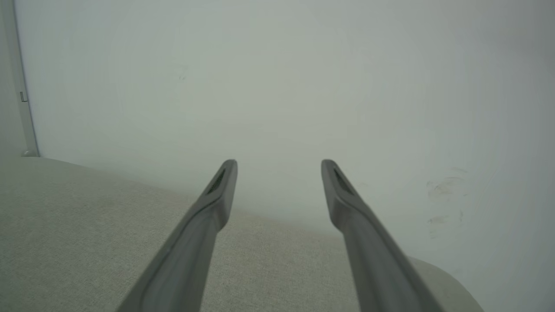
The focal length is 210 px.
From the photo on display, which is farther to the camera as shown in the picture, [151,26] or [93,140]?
[93,140]

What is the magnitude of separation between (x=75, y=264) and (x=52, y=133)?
80.2 cm

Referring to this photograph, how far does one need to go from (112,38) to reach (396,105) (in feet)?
2.672

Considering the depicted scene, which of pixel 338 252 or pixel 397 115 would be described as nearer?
pixel 338 252

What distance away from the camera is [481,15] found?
42.5cm

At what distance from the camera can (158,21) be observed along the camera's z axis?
569mm

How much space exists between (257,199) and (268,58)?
1.280ft

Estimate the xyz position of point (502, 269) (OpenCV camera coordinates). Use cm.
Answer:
(62.2, 32.3, 53.4)

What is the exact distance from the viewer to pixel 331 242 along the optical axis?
1.375 ft

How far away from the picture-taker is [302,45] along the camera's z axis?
1.671 ft

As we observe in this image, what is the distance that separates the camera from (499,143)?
1.545 ft

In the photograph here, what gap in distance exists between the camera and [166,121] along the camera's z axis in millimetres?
634

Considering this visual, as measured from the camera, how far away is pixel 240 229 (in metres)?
0.402

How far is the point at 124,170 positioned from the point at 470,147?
3.327ft

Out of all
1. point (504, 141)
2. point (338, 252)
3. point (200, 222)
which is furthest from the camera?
point (504, 141)

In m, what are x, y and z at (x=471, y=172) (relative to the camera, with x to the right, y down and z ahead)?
(0.477, 0.050, 0.498)

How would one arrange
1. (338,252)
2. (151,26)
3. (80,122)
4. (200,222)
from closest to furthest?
(200,222) → (338,252) → (151,26) → (80,122)

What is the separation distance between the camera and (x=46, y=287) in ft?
0.742

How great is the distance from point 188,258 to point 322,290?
0.306 m

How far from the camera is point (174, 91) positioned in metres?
0.605

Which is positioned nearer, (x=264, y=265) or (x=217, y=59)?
(x=264, y=265)

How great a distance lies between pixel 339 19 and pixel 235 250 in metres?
0.530

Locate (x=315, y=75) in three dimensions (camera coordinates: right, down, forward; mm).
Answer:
(96, -190, 519)
